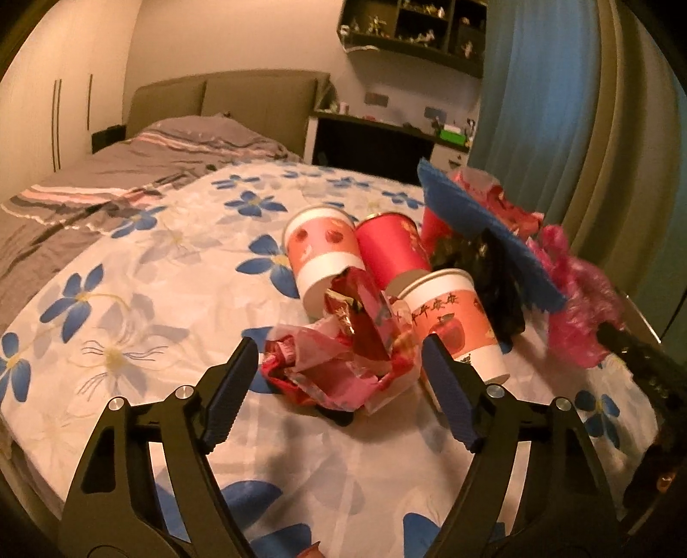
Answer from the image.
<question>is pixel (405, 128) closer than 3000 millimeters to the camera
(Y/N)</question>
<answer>Y.</answer>
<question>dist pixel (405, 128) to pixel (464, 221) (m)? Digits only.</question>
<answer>1.332</answer>
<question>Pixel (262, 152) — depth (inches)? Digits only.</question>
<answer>51.0</answer>
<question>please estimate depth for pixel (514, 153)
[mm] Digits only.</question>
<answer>800</answer>
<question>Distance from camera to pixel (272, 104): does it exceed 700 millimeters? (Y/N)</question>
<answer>Y.</answer>
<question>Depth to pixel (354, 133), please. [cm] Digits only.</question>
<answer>149.8</answer>
